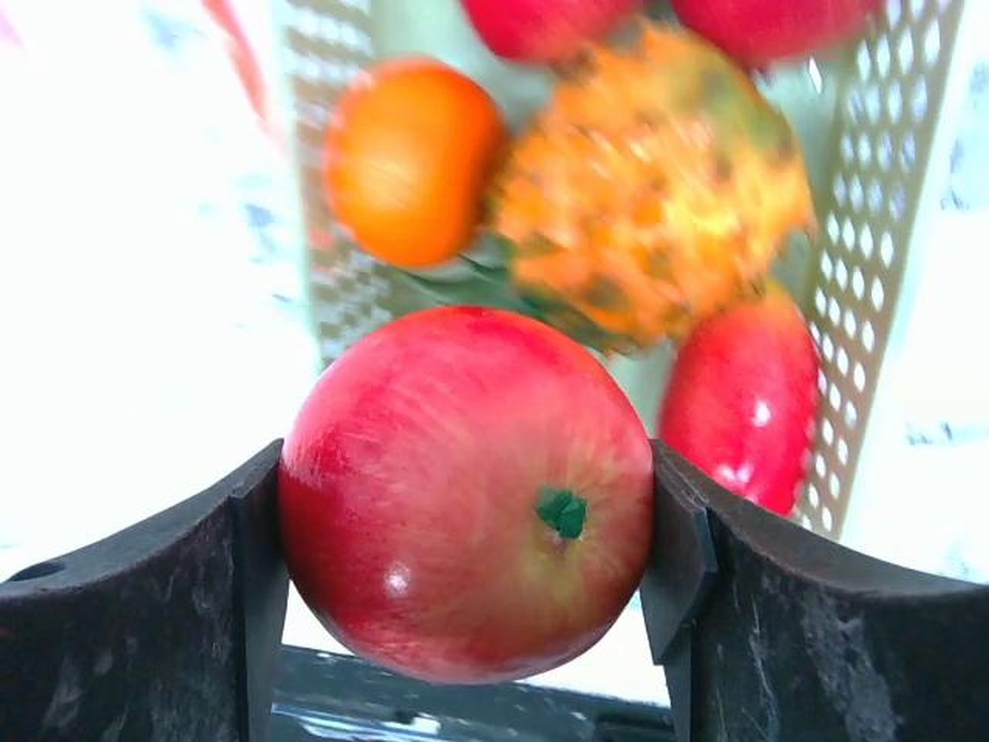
Camera-to-pineapple at pixel <649, 201> range, in millimetres? Tell me briefly.
175 millimetres.
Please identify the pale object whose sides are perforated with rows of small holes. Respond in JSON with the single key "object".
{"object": "basket"}
What's the grasp width for the red apple at pixel <448, 464>, in millimetres? Tell me briefly.
About 68 millimetres across.
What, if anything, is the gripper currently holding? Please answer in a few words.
A red apple
If you stretched a string from the red apple at pixel <448, 464> straight to the pineapple at pixel <649, 201>, how long would it be, in millimetres? Answer in a sentence.
It's about 114 millimetres.
depth from camera for the red apple at pixel <448, 464>
[millimetres] Tell me briefly.
97 millimetres or so.
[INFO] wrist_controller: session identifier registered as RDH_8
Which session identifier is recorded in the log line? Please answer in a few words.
RDH_8
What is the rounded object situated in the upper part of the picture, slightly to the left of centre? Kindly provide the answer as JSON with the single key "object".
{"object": "orange fruit"}
